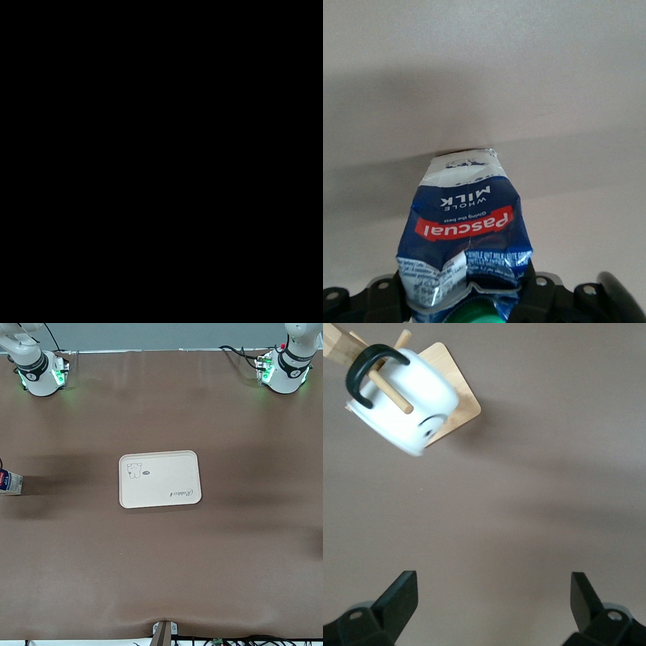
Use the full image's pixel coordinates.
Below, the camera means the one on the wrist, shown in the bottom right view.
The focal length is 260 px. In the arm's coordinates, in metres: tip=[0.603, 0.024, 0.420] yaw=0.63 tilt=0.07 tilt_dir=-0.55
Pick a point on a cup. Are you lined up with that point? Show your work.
Cup: pixel (428, 391)
Going straight down, the gripper lands at: (501, 487)
Gap right in the image ~ -0.069 m
Gap up in the image ~ 0.146 m
Image right, in the arm's axes = (cos(yaw), sin(yaw)) = (cos(0.63), sin(0.63)) = (0.808, 0.589)
Image up, in the arm's axes = (-sin(yaw), cos(yaw)) = (-0.589, 0.808)
Move = gap right * image right + gap up * image up = -0.069 * (0.808, 0.589) + 0.146 * (-0.589, 0.808) = (-0.142, 0.077) m
Goal = tip + move = (0.603, 0.024) + (-0.142, 0.077) = (0.461, 0.101) m
Distance to move = sqrt((-0.142)**2 + 0.077**2) = 0.162 m
Lined up (within 0.02 m)? 0.162 >= 0.02, so no
